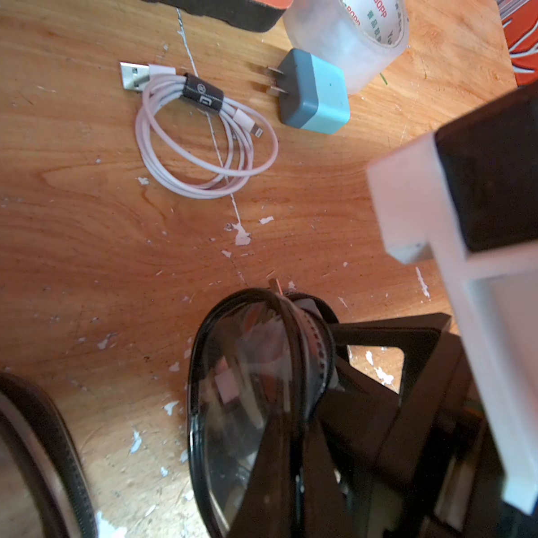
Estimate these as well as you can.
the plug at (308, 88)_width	2.2 in
